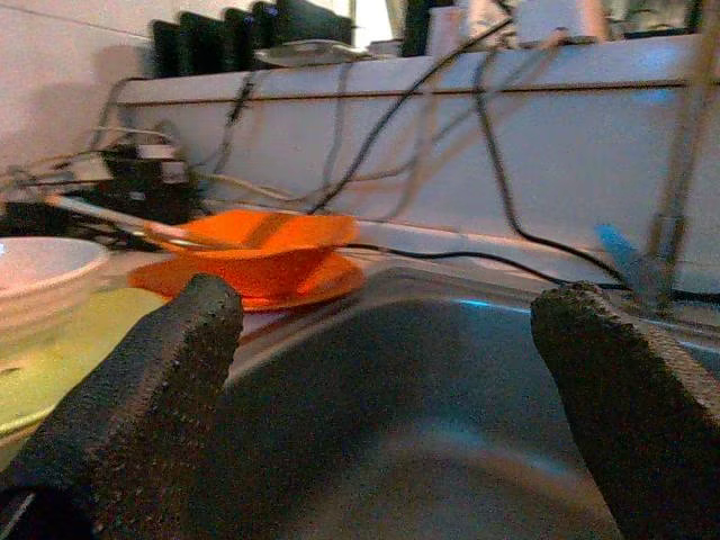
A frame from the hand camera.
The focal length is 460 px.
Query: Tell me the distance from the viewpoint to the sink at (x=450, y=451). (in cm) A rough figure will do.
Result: Around 45cm.
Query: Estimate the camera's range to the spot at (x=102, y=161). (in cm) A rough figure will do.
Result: Around 69cm.
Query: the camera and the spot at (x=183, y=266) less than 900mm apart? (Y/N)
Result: Y.
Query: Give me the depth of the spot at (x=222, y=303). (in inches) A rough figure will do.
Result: Around 3in.
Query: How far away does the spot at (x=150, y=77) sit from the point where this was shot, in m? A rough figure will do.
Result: Around 0.88m.
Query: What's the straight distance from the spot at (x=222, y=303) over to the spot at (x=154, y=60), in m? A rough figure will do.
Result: Around 0.89m.
